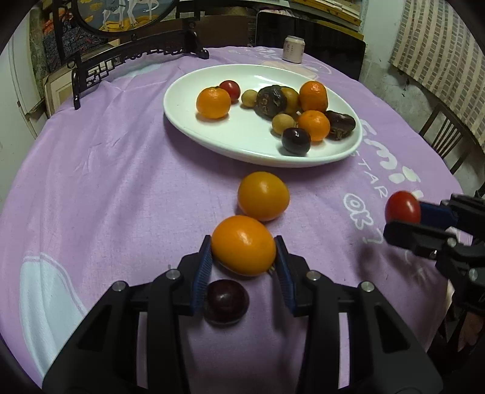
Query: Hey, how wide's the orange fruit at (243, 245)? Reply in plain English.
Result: The breadth of the orange fruit at (243, 245) is about 3.9 cm.
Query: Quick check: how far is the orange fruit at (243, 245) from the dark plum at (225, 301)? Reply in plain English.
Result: The Euclidean distance from the orange fruit at (243, 245) to the dark plum at (225, 301) measures 3.2 cm.
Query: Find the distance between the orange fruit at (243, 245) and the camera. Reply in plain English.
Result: The orange fruit at (243, 245) lies at roughly 9.8 cm from the camera.
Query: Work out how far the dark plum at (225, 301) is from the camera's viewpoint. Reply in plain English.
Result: Looking through the camera, the dark plum at (225, 301) is about 8.1 cm away.
